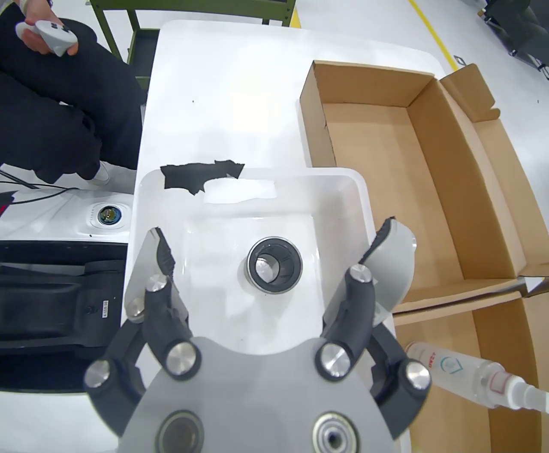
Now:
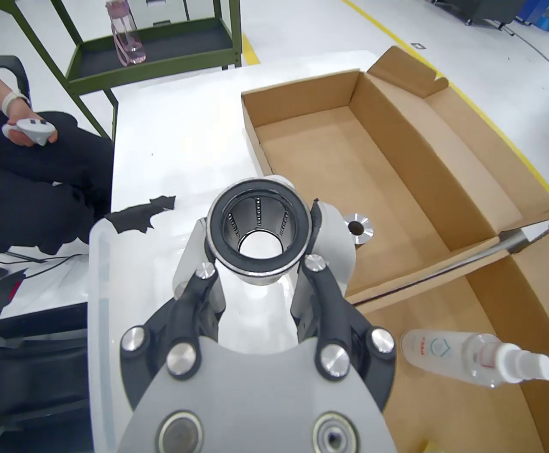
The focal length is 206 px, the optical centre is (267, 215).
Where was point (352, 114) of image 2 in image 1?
[409, 118]
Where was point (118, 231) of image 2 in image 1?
[166, 186]
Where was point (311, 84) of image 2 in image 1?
[383, 75]
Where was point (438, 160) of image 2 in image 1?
[486, 193]
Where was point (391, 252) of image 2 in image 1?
[416, 268]
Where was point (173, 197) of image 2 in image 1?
[241, 165]
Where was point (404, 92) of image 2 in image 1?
[462, 112]
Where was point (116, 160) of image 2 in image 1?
[150, 97]
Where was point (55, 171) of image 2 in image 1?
[67, 90]
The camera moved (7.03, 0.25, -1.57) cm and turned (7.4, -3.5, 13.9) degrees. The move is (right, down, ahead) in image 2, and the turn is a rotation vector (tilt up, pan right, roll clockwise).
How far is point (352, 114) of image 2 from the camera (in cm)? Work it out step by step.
Match in image 1: (409, 118)
Lens distortion: too large to triangulate
Depth by eye ≈ 37.3 cm
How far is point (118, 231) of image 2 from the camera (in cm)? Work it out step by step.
Match in image 1: (166, 186)
Lens distortion: small
With the camera's turn undone = (166, 186) rotated by (-7.4, 3.5, -13.9) degrees = (181, 236)
Disparity in x = 181 − 118 = 63 px
Pixels from centre = 181 − 267 = -86 px
Depth = (focal length × move right − pixels from centre × move ahead) ÷ disparity = (206 × 7.03 − (-86) × (-1.57)) ÷ 63 = (1448.18 − 135.02) ÷ 63 = 1313.16 ÷ 63 = 20.8 cm
